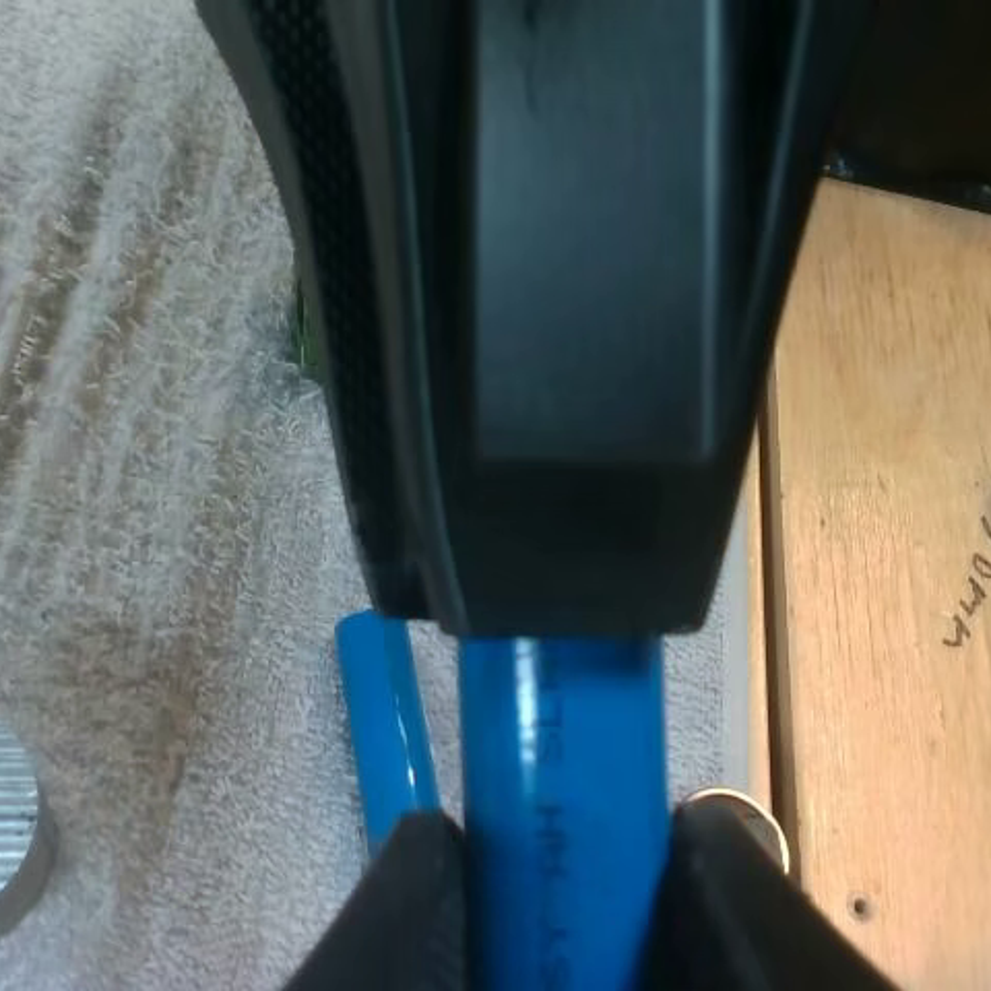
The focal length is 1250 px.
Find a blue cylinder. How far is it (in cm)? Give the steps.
Location: (556, 826)
Edges: (467, 817), (667, 809)
Size in pixels = sqrt((667 - 467)**2 + (817 - 809)**2) = 200 px
Real size ~ 1.5 cm
Distance from the camera = focal length * real size / size in pixels = 1250 * 1.5 / 200 = 9.4 cm
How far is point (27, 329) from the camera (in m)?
0.339
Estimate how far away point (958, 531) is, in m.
0.378
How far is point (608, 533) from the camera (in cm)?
8.3
